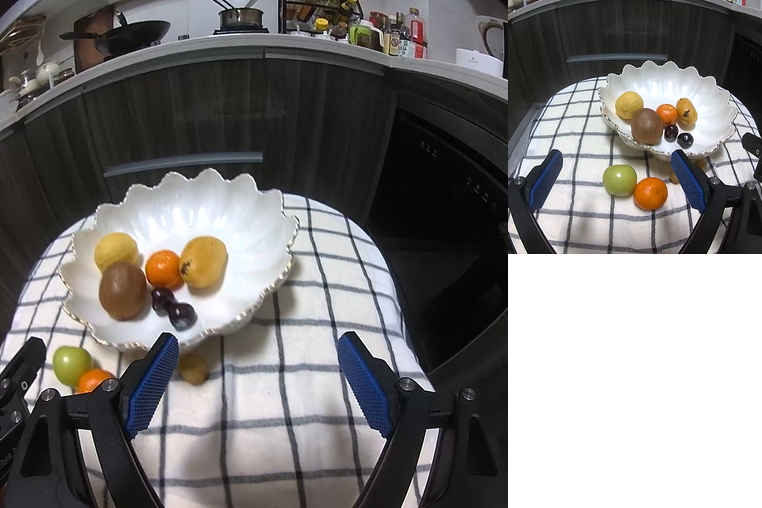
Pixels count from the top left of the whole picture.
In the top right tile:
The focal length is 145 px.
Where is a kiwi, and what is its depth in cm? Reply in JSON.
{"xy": [647, 125], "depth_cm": 23.1}
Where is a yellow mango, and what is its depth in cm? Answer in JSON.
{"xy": [687, 111], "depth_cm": 25.0}
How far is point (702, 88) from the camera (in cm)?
32.1
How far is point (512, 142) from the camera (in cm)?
79.4
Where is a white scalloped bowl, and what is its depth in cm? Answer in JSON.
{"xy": [701, 92], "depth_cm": 32.2}
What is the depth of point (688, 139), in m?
0.229
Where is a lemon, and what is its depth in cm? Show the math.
Pixel: (629, 105)
Opposite edges: (617, 114), (639, 94)
Span in the image = √((639 - 617)² + (114 - 94)²) = 30 px
Actual span ≈ 5.7 cm
Distance = focal length × actual span / span in the image = 145 × 5.7 / 30 = 27.6 cm
